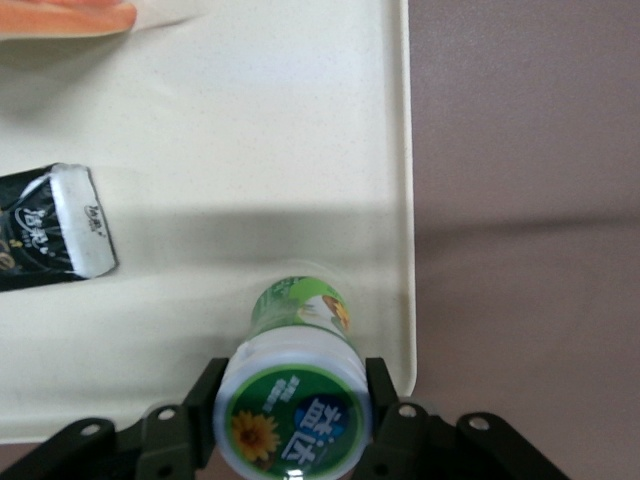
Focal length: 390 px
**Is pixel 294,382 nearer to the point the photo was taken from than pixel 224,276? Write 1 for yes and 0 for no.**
1

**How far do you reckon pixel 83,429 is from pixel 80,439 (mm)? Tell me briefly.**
Close to 4 mm.

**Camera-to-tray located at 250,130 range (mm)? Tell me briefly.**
Roughly 184 mm from the viewpoint.

